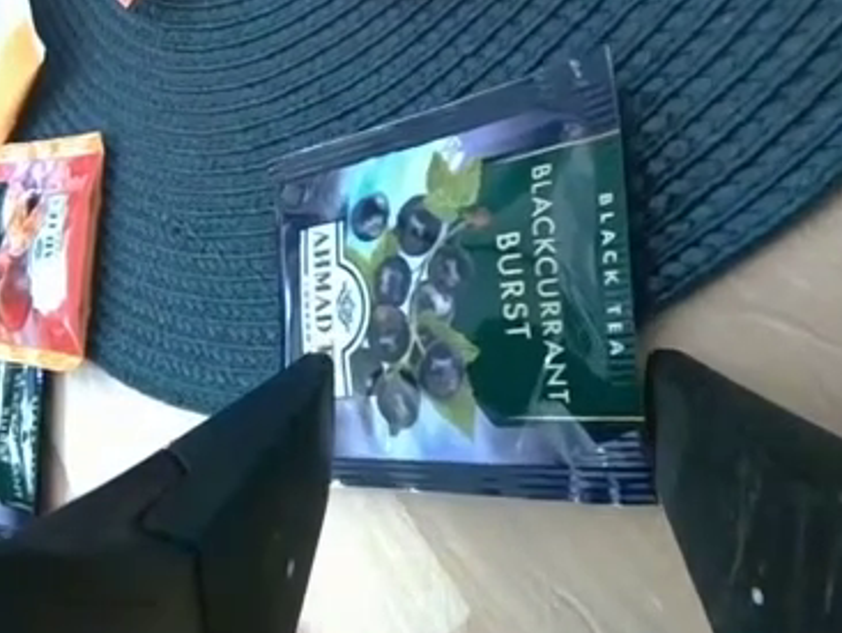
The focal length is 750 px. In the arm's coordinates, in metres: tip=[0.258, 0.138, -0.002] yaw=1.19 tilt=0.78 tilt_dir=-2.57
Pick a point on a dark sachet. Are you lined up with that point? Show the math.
Dark sachet: at (456, 270)
Where the gripper would land if it went straight down: (528, 395)
Offset right in the image: about -0.013 m
Offset up in the image: about 0.019 m
Image right, in the arm's axes = (cos(yaw), sin(yaw)) = (cos(1.19), sin(1.19)) = (0.372, 0.928)
Image up, in the arm's axes = (-sin(yaw), cos(yaw)) = (-0.928, 0.372)
Move = offset right * image right + offset up * image up = -0.013 * (0.372, 0.928) + 0.019 * (-0.928, 0.372) = (-0.022, -0.005) m
Target = tip + move = (0.258, 0.138) + (-0.022, -0.005) = (0.236, 0.133) m
Distance to move = sqrt((-0.022)^2 + (-0.005)^2) = 0.023 m
Lined up (within 0.02 m)? 0.023 >= 0.02, so no
